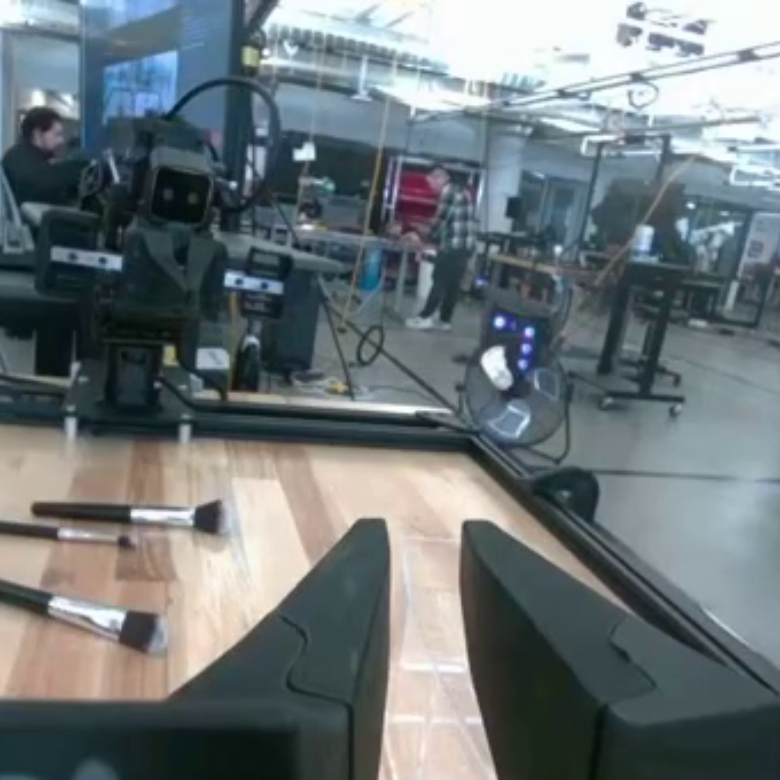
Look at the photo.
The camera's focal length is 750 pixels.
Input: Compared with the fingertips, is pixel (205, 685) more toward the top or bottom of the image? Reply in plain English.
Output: Pixel (205, 685) is closer to the bottom edge than the fingertips.
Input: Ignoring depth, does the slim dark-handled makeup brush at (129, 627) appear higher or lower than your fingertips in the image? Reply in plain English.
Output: The slim dark-handled makeup brush at (129, 627) is lower in the image.
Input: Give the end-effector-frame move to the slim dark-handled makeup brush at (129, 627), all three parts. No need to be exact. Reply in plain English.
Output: It's 14 cm to the left, 20 cm down and 25 cm forward.
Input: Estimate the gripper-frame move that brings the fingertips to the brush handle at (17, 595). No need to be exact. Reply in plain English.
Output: 21 cm to the left, 19 cm down and 27 cm forward from the fingertips.
